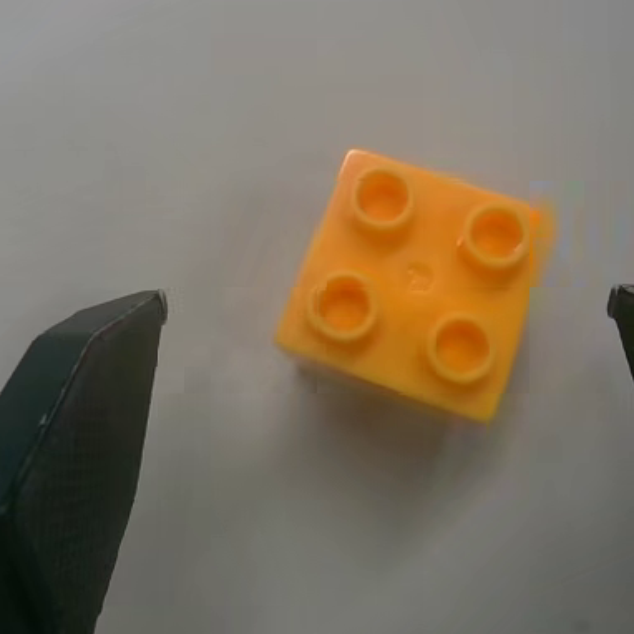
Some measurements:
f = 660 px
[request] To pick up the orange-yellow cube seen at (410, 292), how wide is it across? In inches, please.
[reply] Somewhere near 1.3 in.
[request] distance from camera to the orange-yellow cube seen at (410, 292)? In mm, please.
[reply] 98 mm from the camera.
